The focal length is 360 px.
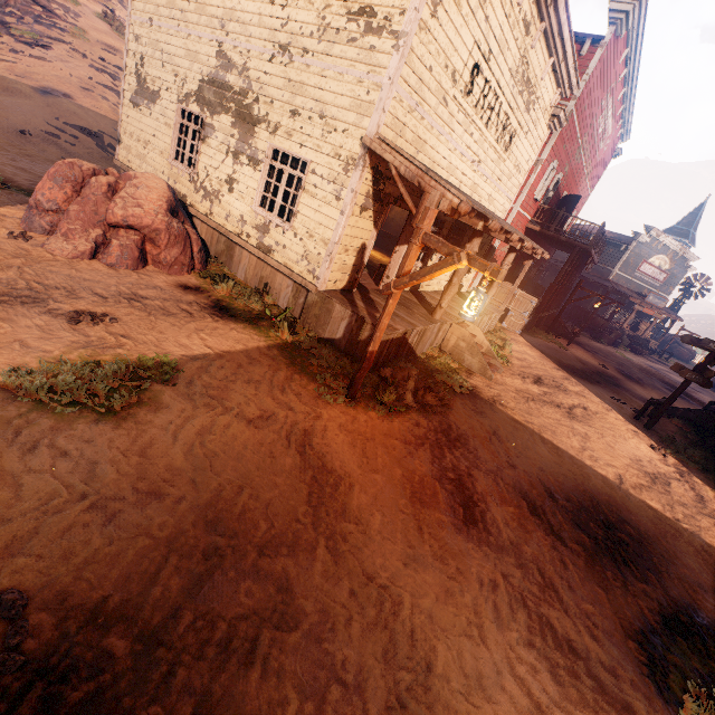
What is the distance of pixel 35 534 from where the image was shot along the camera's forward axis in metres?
2.87

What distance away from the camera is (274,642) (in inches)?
112

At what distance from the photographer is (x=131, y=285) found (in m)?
7.04

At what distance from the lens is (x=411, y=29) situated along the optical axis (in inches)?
239

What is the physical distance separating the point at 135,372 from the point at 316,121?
20.0 ft

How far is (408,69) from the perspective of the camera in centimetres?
655

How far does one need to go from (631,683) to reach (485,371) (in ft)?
23.2

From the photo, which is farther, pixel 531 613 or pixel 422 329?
pixel 422 329

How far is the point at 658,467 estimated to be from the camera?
9172 millimetres

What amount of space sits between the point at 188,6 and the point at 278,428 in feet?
36.8

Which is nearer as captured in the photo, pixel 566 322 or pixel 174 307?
pixel 174 307

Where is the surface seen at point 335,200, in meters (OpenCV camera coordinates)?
(-0.45, -3.26, 7.43)

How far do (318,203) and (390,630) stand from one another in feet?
24.2

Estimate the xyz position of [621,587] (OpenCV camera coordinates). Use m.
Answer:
(3.59, 3.12, 4.86)

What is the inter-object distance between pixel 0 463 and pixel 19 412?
0.70 meters

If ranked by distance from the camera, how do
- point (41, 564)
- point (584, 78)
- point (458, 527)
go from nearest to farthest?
point (41, 564), point (458, 527), point (584, 78)

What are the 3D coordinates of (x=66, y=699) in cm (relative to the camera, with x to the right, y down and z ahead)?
(-177, 209, 218)

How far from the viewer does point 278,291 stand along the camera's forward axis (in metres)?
8.91

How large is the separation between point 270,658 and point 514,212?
17.5m

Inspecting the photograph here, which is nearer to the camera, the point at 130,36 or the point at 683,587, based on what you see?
the point at 683,587

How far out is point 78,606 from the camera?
2584mm

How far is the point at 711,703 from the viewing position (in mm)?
3719

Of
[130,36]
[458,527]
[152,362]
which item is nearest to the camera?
[458,527]
